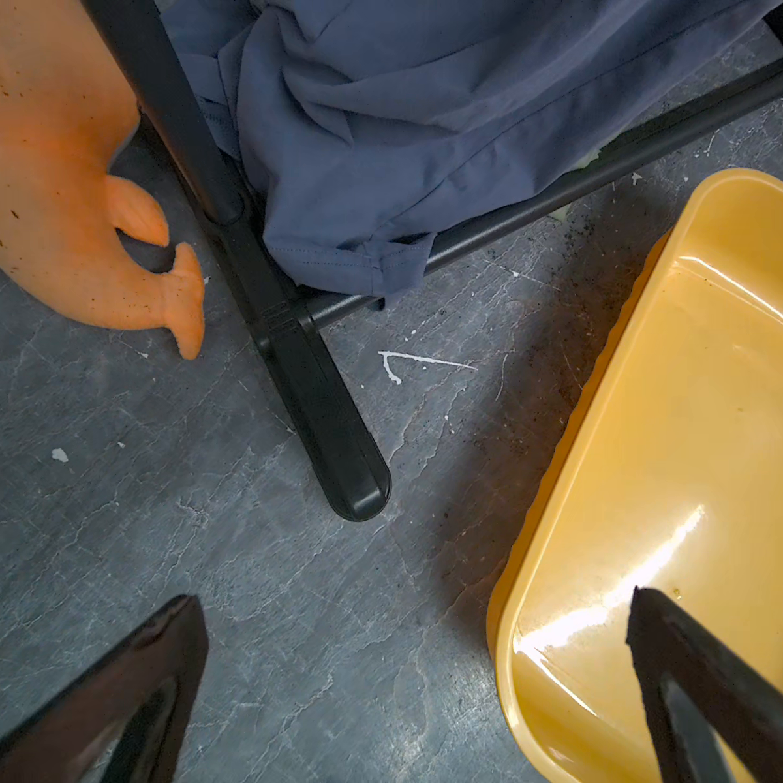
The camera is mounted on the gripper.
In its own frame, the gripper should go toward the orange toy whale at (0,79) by 208 mm left and 112 mm up.
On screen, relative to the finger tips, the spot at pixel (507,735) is lower.
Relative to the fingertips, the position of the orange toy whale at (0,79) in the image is higher.
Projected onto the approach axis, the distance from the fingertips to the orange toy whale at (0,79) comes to 196 mm.
